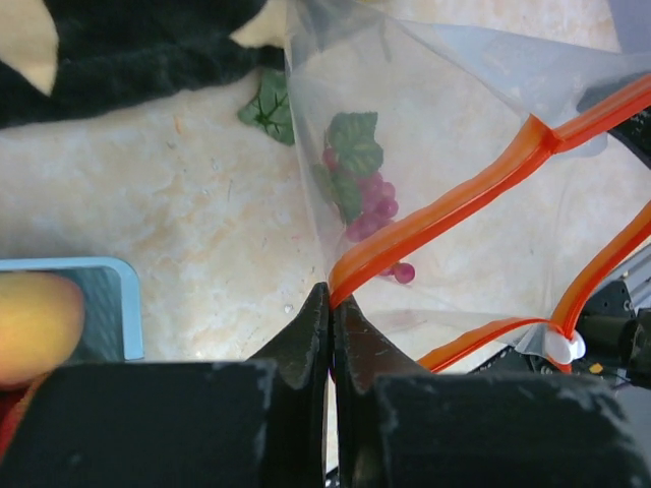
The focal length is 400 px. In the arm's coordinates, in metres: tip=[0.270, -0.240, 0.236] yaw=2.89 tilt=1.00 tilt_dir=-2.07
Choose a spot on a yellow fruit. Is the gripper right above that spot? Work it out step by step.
Yellow fruit: at (42, 304)
Where the gripper would land: (247, 284)
Error right in the image: about -0.136 m
Error up in the image: about -0.011 m
Image right, in the arm's axes = (cos(yaw), sin(yaw)) = (cos(2.89), sin(2.89)) = (-0.969, 0.249)
Image up, in the arm's axes = (-sin(yaw), cos(yaw)) = (-0.249, -0.969)
Move = error right * image right + error up * image up = -0.136 * (-0.969, 0.249) + (-0.011) * (-0.249, -0.969) = (0.135, -0.023) m
Target = tip + move = (0.270, -0.240) + (0.135, -0.023) = (0.405, -0.263) m
Distance to move = sqrt(0.135^2 + (-0.023)^2) = 0.137 m
Lined up (within 0.02 m)? 0.137 >= 0.02, so no
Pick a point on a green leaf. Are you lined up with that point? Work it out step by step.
Green leaf: at (268, 112)
Where the gripper would land: (247, 284)
Error right in the image: about 0.014 m
Error up in the image: about 0.156 m
Image right, in the arm's axes = (cos(yaw), sin(yaw)) = (cos(2.89), sin(2.89)) = (-0.969, 0.249)
Image up, in the arm's axes = (-sin(yaw), cos(yaw)) = (-0.249, -0.969)
Move = error right * image right + error up * image up = 0.014 * (-0.969, 0.249) + 0.156 * (-0.249, -0.969) = (-0.052, -0.148) m
Target = tip + move = (0.270, -0.240) + (-0.052, -0.148) = (0.218, -0.388) m
Distance to move = sqrt((-0.052)^2 + (-0.148)^2) = 0.157 m
Lined up (within 0.02 m)? 0.157 >= 0.02, so no
